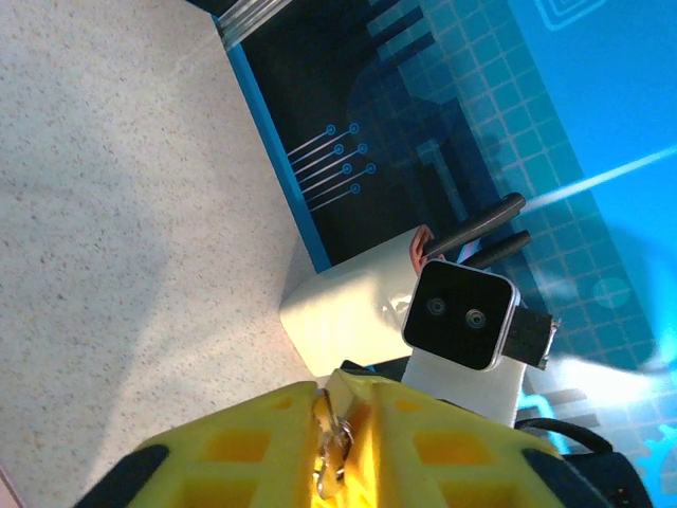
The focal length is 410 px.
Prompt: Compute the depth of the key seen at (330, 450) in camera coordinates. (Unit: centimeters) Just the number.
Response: 9.4

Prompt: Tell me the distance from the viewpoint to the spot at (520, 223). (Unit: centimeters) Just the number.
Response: 60.0

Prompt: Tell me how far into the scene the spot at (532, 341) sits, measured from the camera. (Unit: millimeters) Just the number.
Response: 172

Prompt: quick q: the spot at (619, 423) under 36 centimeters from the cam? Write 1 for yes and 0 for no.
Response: 0

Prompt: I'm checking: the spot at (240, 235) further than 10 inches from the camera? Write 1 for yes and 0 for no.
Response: 1

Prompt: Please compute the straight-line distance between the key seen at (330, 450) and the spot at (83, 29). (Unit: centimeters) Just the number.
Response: 52.8

